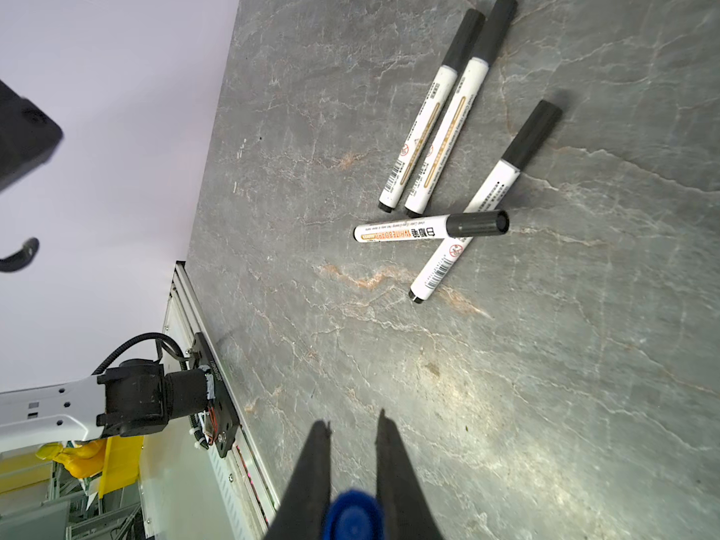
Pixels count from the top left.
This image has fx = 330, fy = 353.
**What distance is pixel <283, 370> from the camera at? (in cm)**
38.4

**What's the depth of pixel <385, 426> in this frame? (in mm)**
92

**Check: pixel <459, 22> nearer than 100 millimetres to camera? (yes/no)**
no

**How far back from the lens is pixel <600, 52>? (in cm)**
16.9

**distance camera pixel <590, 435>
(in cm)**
17.2

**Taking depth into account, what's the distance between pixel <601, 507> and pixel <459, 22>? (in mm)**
280

